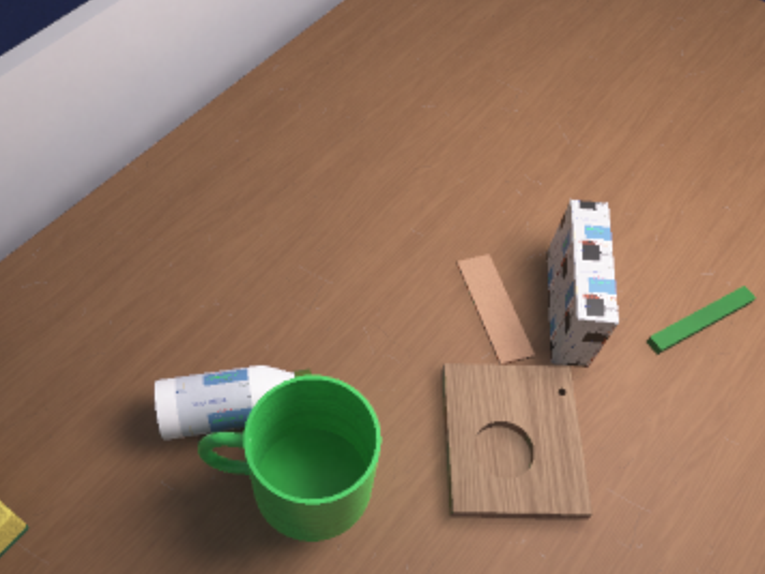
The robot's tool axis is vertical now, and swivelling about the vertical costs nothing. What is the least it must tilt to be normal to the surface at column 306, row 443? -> 1 degree
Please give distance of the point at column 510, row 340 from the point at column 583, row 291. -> 3.3 inches
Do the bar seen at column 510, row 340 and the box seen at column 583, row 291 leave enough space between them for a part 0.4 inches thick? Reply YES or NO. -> YES
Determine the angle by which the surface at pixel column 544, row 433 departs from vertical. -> 89 degrees
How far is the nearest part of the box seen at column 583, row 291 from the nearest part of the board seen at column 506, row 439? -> 0.3 inches
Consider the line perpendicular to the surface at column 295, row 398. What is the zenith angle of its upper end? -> 90 degrees
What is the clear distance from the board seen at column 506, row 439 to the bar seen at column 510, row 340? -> 0.2 inches
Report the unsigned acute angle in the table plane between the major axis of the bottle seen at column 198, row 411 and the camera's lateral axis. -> 12 degrees
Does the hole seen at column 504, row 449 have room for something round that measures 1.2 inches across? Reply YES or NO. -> YES
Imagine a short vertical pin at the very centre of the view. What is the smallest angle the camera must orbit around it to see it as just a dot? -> 33 degrees
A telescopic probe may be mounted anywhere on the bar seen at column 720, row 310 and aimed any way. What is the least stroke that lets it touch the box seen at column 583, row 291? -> 2.1 inches
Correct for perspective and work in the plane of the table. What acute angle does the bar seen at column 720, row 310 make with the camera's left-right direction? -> 31 degrees
